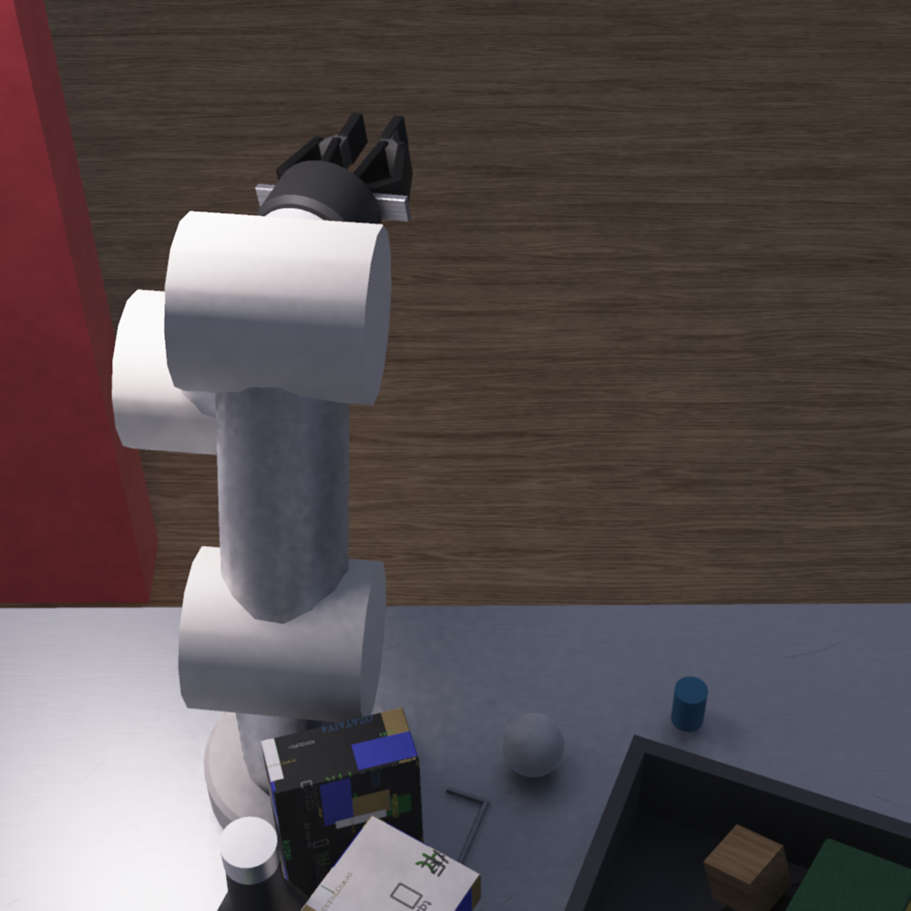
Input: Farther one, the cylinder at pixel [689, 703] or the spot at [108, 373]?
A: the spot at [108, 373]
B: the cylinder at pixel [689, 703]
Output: A
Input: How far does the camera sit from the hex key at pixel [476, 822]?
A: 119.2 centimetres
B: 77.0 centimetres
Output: A
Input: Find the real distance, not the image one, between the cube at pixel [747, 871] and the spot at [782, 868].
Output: 2.8 centimetres.
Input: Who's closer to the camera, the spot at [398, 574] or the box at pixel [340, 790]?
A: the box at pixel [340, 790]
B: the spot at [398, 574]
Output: A
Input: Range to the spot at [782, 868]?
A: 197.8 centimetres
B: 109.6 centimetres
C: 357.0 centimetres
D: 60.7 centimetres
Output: B
